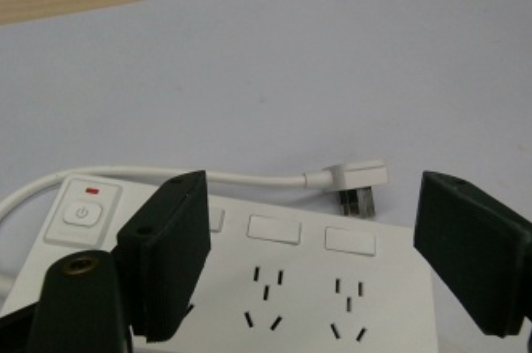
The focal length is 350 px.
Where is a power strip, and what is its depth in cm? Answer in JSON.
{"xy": [311, 305], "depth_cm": 18.1}
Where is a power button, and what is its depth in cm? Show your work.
Location: (84, 212)
Edge pixels: (65, 211), (100, 216)
Span in the image = √((100 - 65)² + (216 - 211)²) = 35 px
True span ≈ 1.8 cm
Distance = focal length · true span / span in the image = 350 · 1.8 / 35 = 18.0 cm
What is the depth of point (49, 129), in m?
0.23
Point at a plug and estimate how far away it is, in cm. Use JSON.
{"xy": [359, 175], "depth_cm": 21.2}
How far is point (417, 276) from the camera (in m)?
0.20
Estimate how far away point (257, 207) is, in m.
0.20
